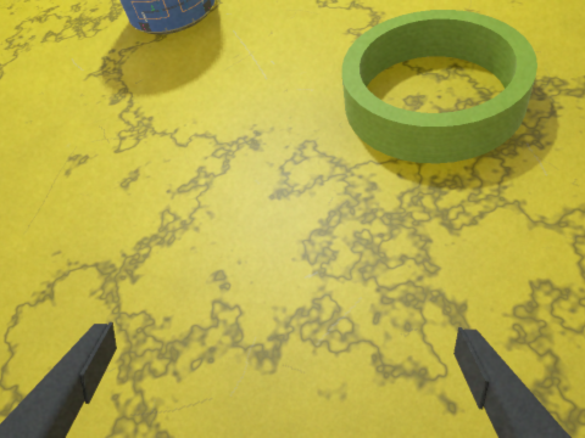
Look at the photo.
> Estimate the camera's range to the spot at (273, 282). Report lengths in inches.
approximately 8.5 inches
> Any idea how far the spot at (252, 403) is from the spot at (338, 318) (inches)?
approximately 1.8 inches
> Who's farther from the camera here, the spot at (252, 403) or the spot at (18, 56)?
the spot at (18, 56)
